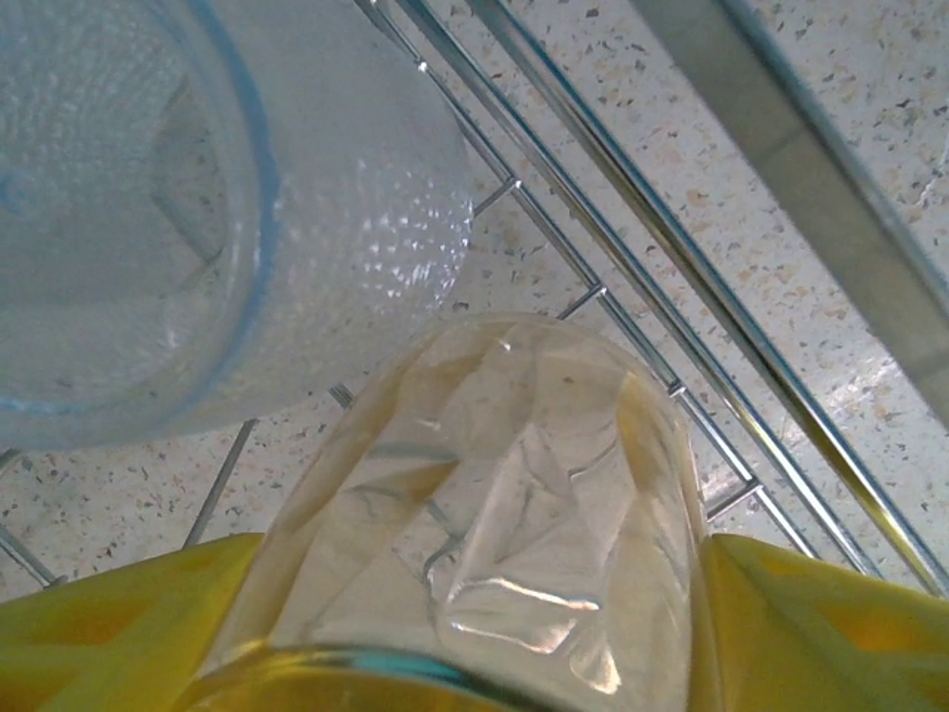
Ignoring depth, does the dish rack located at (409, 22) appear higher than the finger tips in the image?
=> Yes.
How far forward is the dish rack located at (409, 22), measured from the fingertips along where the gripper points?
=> 9.5 cm.
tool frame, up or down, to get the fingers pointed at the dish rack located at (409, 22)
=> Up.
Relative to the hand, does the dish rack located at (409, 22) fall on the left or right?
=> Left.
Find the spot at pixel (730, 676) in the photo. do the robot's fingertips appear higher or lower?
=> Higher.
